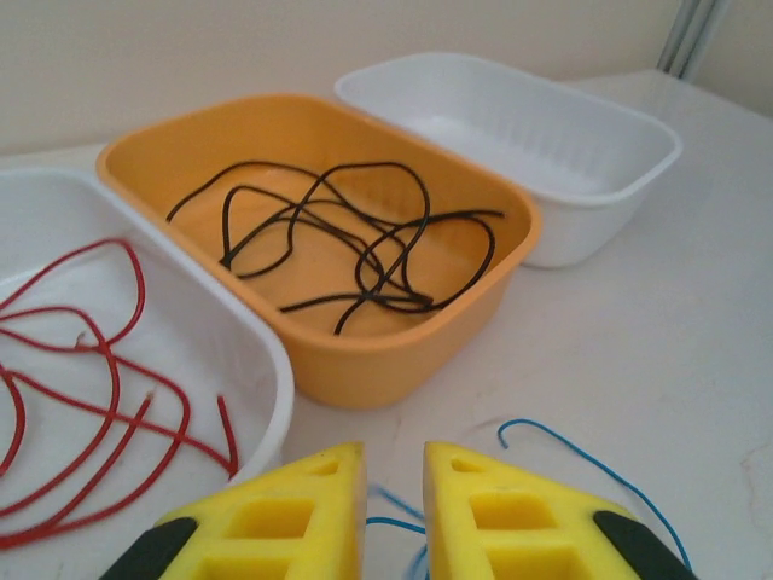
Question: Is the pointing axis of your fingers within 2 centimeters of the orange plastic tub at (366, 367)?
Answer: no

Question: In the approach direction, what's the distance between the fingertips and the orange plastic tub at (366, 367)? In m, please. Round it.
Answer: 0.09 meters

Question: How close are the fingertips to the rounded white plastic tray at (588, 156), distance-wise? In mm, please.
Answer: 370 millimeters

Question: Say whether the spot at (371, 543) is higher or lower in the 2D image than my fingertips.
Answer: lower

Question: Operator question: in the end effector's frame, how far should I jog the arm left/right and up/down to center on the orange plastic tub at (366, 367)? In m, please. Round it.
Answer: left: 0.01 meters, down: 0.04 meters

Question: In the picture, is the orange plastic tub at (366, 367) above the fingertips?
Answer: yes

